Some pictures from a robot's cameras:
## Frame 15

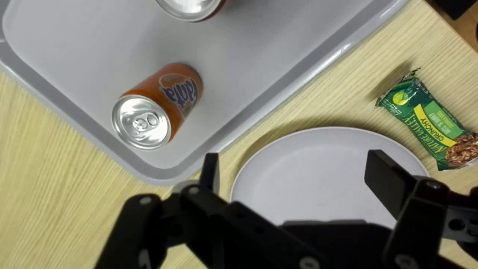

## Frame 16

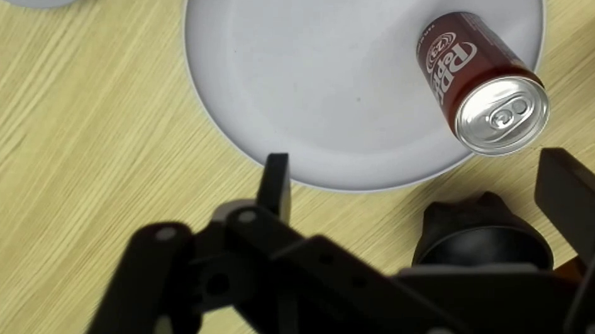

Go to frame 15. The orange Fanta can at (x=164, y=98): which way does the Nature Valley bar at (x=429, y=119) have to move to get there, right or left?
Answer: left
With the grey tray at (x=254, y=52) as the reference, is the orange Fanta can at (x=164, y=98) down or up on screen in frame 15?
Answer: down
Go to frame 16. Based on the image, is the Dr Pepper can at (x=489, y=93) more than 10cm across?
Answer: no
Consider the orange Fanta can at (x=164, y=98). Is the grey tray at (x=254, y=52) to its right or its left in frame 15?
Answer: right
